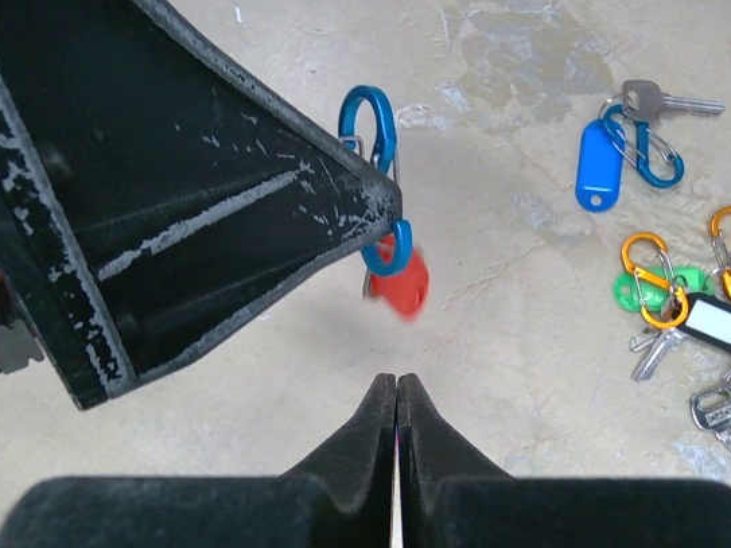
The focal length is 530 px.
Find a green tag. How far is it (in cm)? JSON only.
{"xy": [692, 278], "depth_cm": 26.8}
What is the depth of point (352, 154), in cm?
11.9
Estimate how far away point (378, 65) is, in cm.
28.3
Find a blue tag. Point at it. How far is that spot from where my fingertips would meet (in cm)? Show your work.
Where the fingertips would meet: at (396, 385), depth ≈ 15.0 cm
Blue tag: at (599, 163), depth ≈ 27.3 cm
Ahead = object depth - fingertip depth = 27.3 - 15.0 = 12.3 cm
Right of the fingertips ≈ 10.4 cm
Down from the fingertips ≈ -10.1 cm
Total distance = √(ahead² + right² + down²) = √(12.3² + 10.4² + (-10.1)²) = 19.0 cm
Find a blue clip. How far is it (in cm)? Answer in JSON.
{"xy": [387, 129], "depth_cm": 13.6}
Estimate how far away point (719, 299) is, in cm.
26.7
